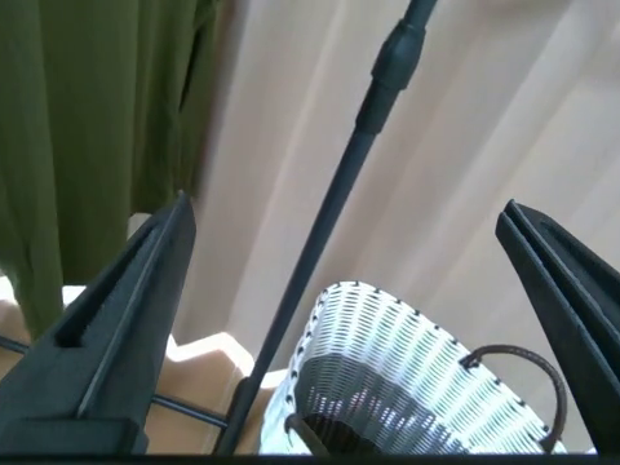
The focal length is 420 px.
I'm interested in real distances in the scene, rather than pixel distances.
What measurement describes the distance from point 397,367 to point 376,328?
0.263ft

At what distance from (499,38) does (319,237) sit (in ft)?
1.278

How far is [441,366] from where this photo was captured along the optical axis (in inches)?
25.74

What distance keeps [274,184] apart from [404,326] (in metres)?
0.331

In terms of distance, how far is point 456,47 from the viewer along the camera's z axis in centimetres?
57.8

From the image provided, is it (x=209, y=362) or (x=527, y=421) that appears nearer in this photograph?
(x=527, y=421)

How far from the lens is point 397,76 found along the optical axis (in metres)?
0.338

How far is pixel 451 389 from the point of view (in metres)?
0.640

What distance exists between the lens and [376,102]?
1.163ft

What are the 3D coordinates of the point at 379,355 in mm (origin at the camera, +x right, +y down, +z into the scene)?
(120, 212, 717)

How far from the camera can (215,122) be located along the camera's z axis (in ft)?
2.237

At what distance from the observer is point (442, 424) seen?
0.656 m

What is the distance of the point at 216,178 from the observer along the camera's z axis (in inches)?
29.54

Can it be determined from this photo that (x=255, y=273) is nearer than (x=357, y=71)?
No

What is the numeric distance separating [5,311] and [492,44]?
967mm

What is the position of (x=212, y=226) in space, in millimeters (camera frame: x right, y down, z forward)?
(-189, -11, 821)

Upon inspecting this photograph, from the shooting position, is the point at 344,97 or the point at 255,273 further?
the point at 255,273

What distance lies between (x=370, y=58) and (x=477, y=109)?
0.602 ft

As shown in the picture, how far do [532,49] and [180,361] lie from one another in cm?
85.9

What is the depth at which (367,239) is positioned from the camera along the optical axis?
27.31 inches

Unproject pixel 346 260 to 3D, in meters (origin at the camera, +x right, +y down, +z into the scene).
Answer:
(0.065, 0.048, 0.723)
